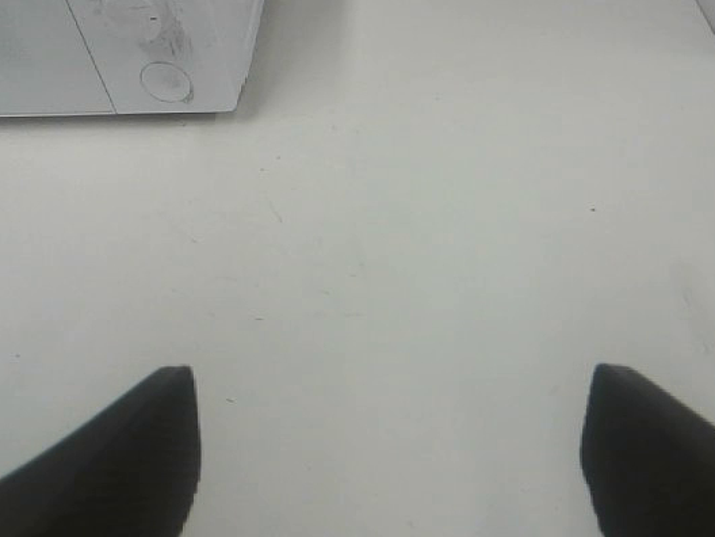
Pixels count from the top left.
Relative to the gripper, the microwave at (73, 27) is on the left.
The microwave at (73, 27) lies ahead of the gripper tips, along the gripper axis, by 15.3 inches.
